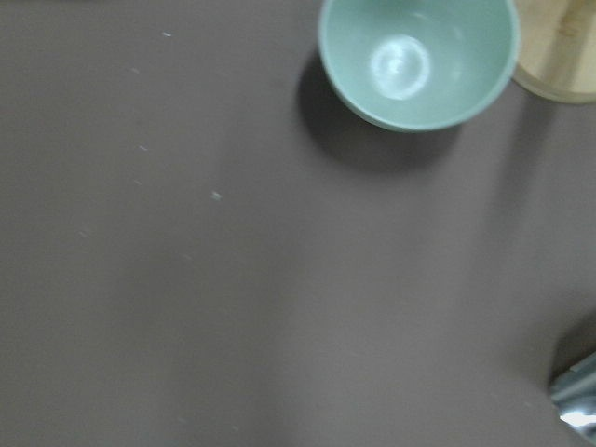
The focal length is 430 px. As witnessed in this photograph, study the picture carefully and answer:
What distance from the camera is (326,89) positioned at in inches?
14.55

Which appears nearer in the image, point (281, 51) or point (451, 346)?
point (451, 346)

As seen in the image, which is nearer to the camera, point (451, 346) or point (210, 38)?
point (451, 346)

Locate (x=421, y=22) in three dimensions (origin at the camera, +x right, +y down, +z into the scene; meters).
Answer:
(0.105, -0.171, 0.368)

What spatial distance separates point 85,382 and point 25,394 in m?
0.049

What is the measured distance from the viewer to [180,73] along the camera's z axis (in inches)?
14.52

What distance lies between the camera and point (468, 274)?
355 mm

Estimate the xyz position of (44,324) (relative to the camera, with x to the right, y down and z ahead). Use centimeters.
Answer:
(-20.7, 8.3, 34.9)

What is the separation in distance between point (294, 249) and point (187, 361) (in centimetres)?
12.6

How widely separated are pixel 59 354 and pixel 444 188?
344mm

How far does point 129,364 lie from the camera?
34.8cm

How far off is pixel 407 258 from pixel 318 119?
0.139 metres

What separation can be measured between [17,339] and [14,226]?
92mm

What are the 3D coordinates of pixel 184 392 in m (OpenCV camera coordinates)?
(-0.092, 0.137, 0.347)

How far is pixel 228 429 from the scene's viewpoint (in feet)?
1.134

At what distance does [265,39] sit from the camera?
0.373 metres

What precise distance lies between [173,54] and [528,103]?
30.8 centimetres

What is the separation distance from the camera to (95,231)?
1.168ft

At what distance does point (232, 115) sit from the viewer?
36.6 centimetres

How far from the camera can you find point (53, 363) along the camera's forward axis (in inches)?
13.65
